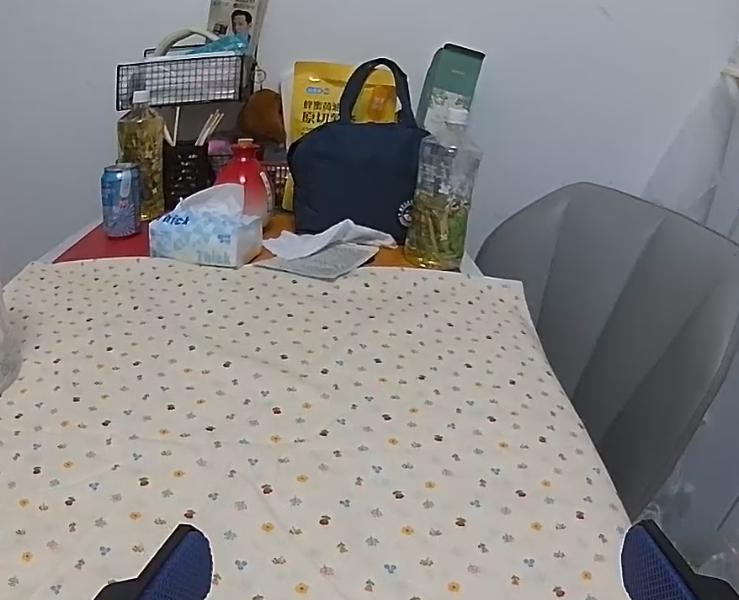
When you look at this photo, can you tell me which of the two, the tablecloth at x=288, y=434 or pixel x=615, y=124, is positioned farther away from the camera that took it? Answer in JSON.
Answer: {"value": "pixel x=615, y=124"}
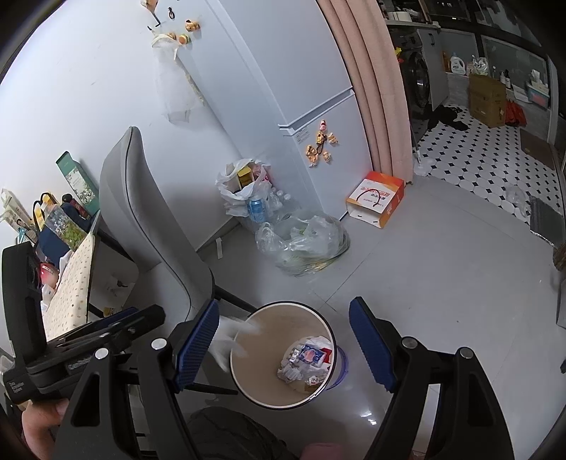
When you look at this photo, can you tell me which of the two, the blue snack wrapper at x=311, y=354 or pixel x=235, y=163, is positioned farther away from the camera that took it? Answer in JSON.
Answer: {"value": "pixel x=235, y=163"}
